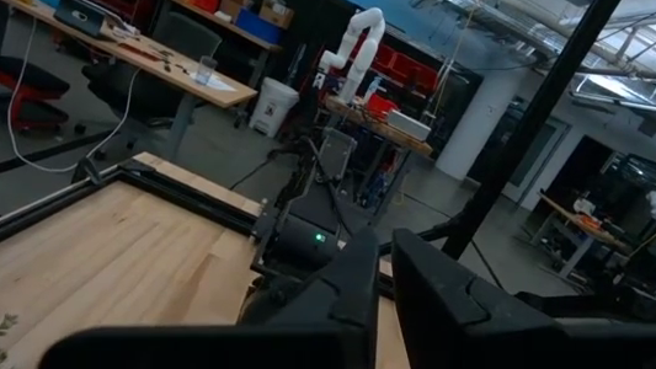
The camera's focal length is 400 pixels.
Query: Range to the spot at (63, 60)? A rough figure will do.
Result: 3.81 m
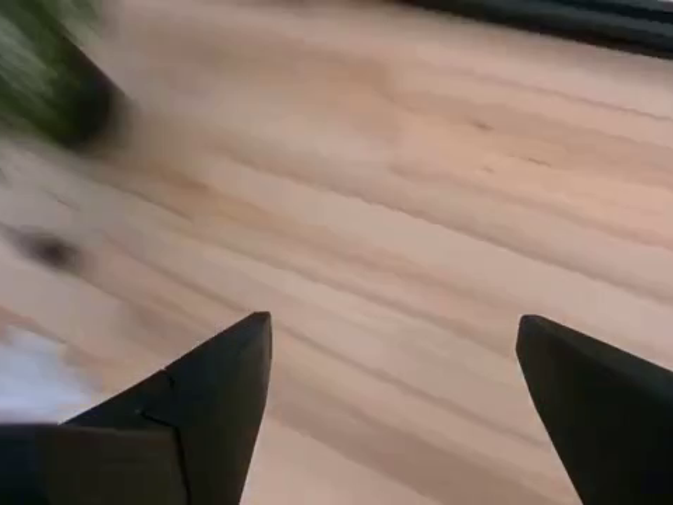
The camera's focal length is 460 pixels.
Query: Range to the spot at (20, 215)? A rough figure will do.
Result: 0.35 m
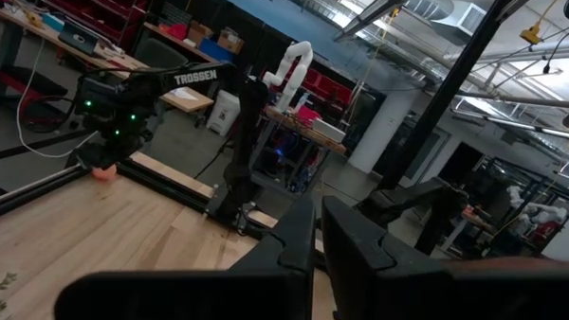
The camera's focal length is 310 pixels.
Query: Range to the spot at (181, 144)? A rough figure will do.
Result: 3.61 m
